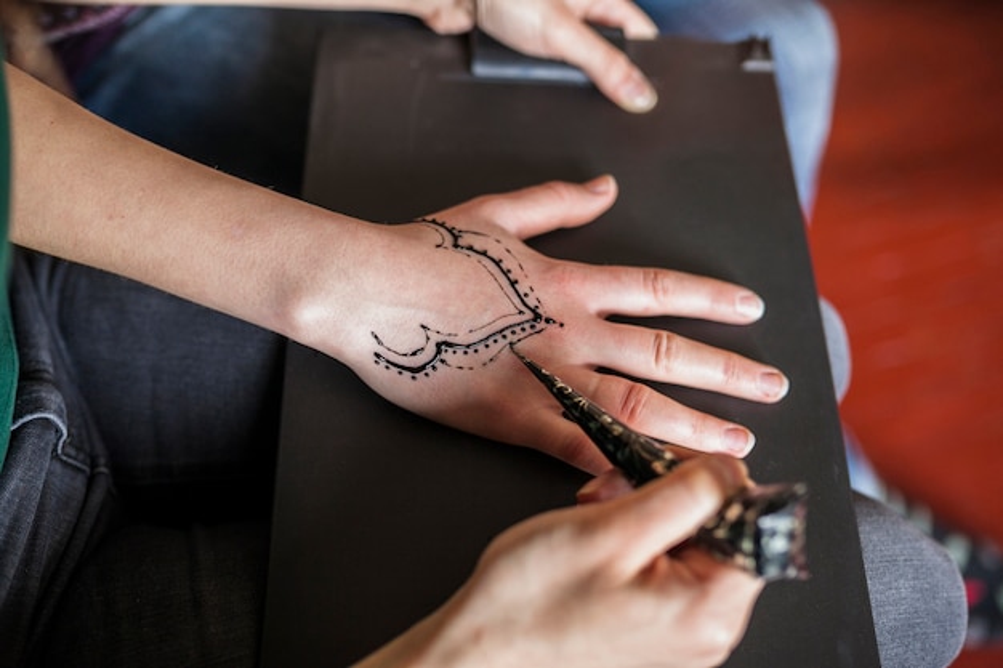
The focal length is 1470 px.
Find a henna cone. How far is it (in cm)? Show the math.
Position in the image: (739, 521)
Edges: (511, 348), (806, 563)
Size in the image = sqrt((806 - 511)**2 + (563 - 348)**2) = 365 px
Actual size ~ 12.5 cm
Depth = focal length * actual size / size in the image = 1470 * 12.5 / 365 = 50.3 cm
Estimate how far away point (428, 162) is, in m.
0.694
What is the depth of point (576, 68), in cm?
72.6
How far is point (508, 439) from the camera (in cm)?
61.4
